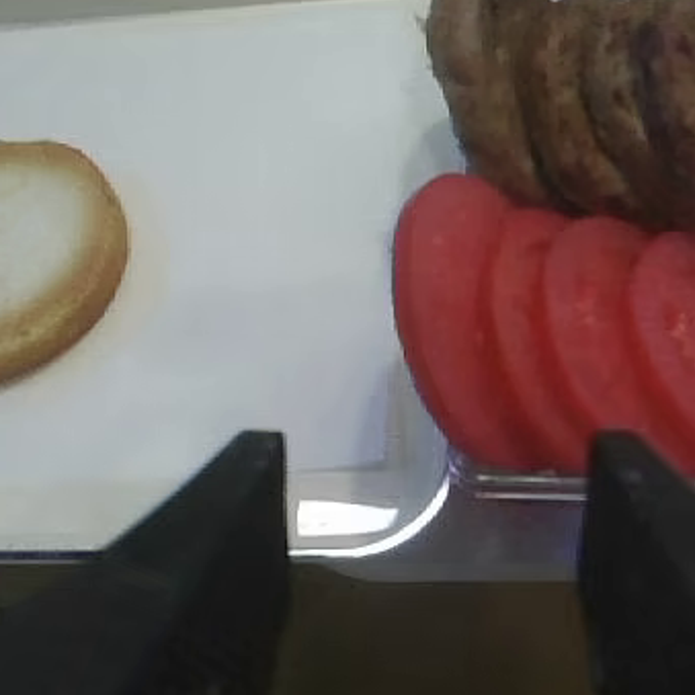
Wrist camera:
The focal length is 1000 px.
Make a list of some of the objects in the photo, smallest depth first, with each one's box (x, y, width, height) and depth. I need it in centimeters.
1. red tomato slice: [392, 174, 147, 295], 26.3 cm
2. red tomato slice: [486, 209, 100, 265], 27.2 cm

